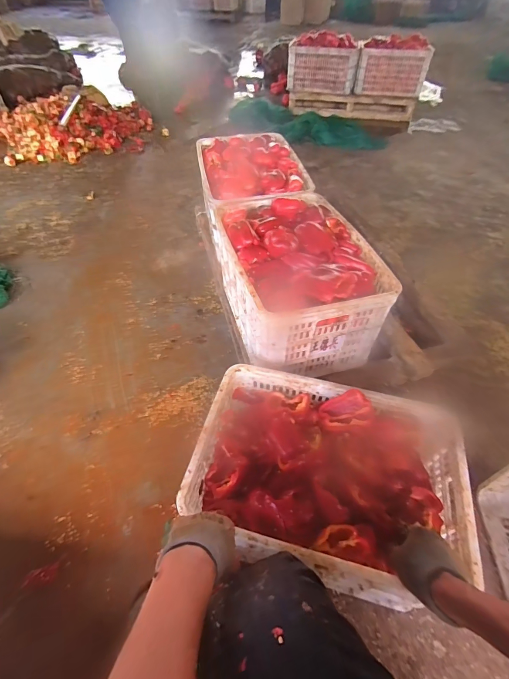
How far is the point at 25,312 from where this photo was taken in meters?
1.320

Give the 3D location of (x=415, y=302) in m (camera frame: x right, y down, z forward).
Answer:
(0.575, -0.133, 1.206)

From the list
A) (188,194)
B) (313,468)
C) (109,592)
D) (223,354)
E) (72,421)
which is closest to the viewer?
(313,468)

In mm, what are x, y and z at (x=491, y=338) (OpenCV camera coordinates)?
(860, -2, 1226)

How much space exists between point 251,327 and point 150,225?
112.6 cm

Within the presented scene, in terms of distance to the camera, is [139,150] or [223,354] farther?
[139,150]

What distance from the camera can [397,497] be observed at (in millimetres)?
725

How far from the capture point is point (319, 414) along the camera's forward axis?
0.769m

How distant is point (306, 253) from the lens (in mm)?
893

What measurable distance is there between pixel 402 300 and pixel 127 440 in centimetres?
105.0

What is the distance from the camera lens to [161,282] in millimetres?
1433

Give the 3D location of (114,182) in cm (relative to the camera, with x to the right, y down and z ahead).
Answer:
(-81.9, -91.5, 197.5)

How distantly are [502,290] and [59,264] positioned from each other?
1.911 metres

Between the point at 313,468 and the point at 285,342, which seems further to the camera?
the point at 285,342

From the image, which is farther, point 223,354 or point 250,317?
point 223,354

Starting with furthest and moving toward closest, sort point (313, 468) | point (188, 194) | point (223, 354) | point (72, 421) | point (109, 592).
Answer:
point (188, 194)
point (223, 354)
point (72, 421)
point (109, 592)
point (313, 468)

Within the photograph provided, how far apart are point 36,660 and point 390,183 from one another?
7.578 feet

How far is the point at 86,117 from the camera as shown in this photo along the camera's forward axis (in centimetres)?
228.7

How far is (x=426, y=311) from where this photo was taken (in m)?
1.182

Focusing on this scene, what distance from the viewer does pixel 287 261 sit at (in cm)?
90.0

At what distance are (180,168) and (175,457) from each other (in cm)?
180.9

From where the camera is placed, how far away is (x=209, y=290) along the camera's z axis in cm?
140.9

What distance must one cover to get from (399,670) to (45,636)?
74.2cm
